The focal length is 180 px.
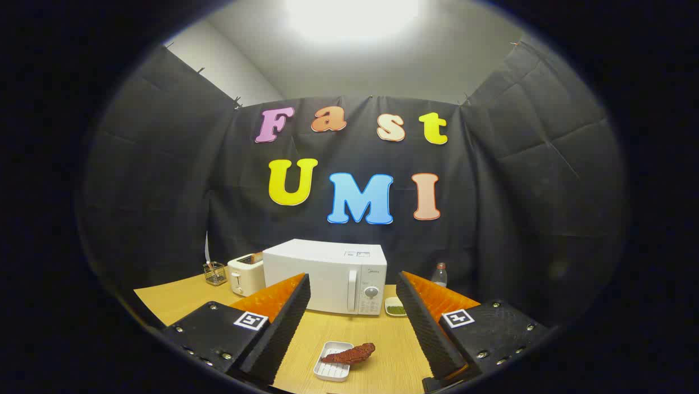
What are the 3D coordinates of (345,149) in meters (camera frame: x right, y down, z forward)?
(-0.026, -0.318, 1.050)

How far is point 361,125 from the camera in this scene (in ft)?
3.553

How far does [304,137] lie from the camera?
1.095 metres

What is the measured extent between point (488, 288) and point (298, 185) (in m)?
1.202

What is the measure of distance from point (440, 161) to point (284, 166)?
938 mm

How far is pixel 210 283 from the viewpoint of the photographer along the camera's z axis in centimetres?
56.0

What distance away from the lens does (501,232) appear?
64.9 centimetres

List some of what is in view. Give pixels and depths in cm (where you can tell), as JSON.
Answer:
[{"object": "small white tray", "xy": [329, 368]}, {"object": "closed microwave", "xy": [326, 275], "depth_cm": 49.2}, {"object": "food", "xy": [350, 353]}]

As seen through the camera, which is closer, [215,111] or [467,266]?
[467,266]

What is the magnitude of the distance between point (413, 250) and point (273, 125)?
4.198ft

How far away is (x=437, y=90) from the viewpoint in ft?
6.922

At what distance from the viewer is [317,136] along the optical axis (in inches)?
42.80

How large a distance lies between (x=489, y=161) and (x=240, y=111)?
1.809 metres

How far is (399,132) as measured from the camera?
41.86 inches

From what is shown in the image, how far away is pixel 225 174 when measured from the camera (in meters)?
1.048

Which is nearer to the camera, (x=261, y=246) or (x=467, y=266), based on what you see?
(x=467, y=266)

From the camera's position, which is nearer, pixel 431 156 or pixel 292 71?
pixel 431 156

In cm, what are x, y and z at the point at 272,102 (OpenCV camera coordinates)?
(-61.1, -86.5, 119.8)
